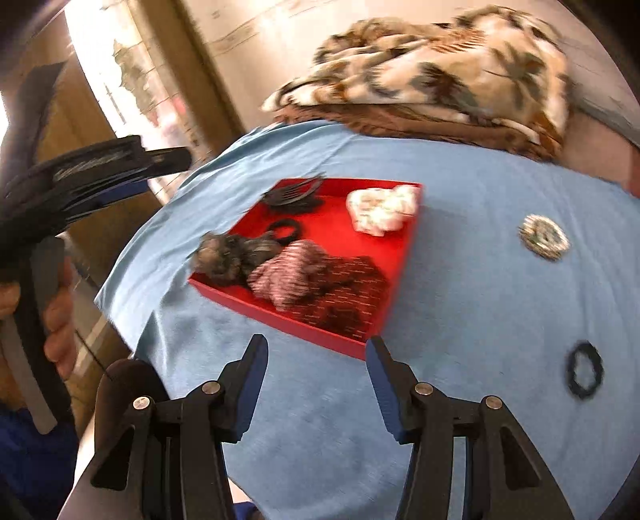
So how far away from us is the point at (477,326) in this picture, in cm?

18.5cm

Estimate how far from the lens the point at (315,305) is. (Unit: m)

0.209m

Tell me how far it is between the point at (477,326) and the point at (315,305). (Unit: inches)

5.9in

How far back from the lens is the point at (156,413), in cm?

6.2cm

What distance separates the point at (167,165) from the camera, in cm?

12.6cm

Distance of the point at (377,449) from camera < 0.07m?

no

